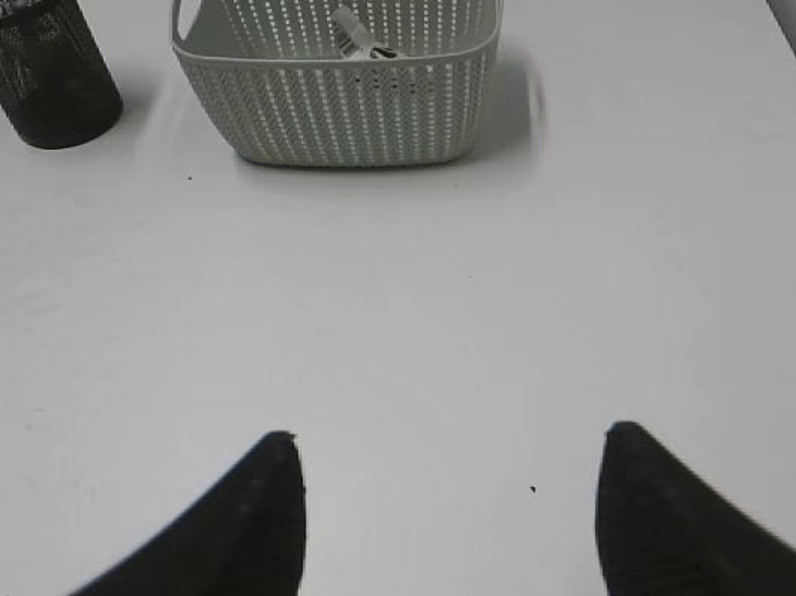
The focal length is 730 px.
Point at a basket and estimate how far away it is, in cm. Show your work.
Position in the image: (338, 113)
Endpoints: (191, 84), (484, 84)
Span in pixels = 484 - 191 = 293 px
True span ≈ 18.1 cm
Distance = focal length · true span / span in pixels = 730 · 18.1 / 293 = 45.1 cm
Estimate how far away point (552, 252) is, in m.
0.450
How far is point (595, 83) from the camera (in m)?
0.556
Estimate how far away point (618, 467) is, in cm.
10.8
